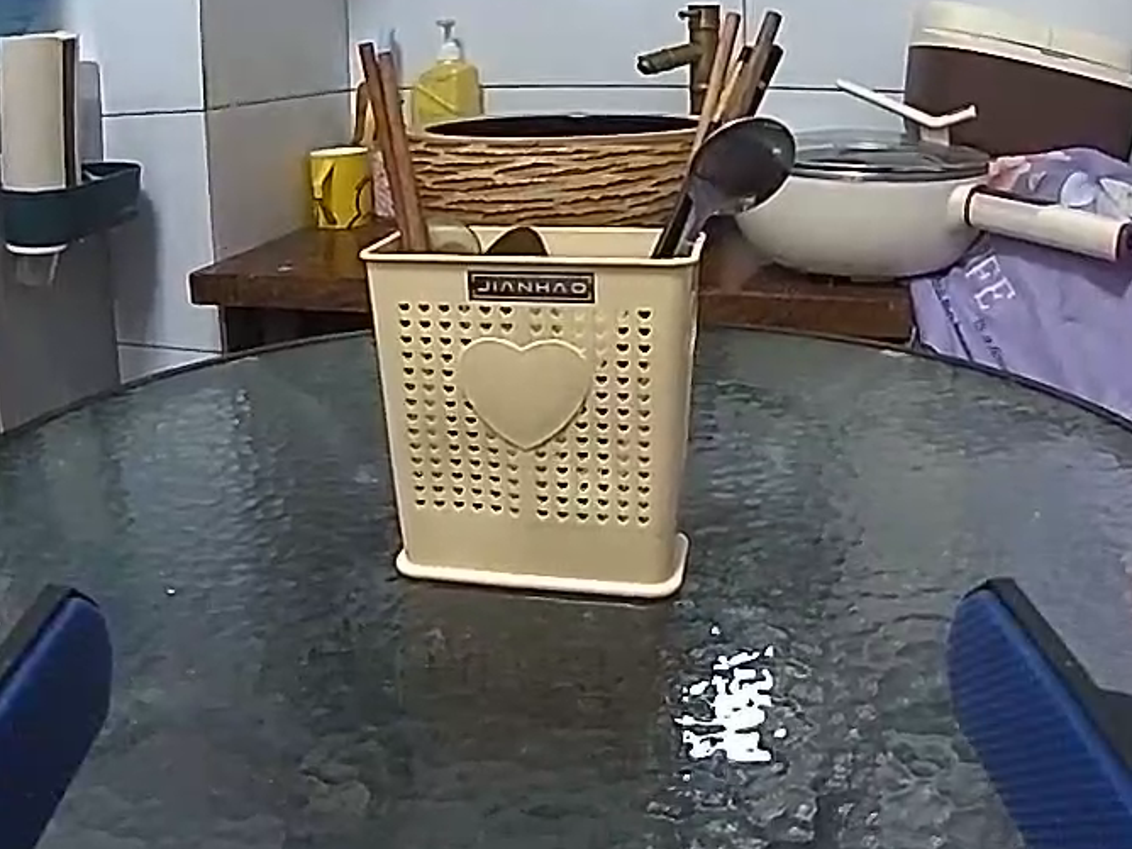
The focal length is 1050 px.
**Before the grasp: does the cream utensil holder fit within a 290 millimeters grip aperture? Reply YES or NO.**
YES

**Tell me how far into the scene the metal spoon at (746, 160) sits, measured from the camera.**
Close to 446 millimeters.

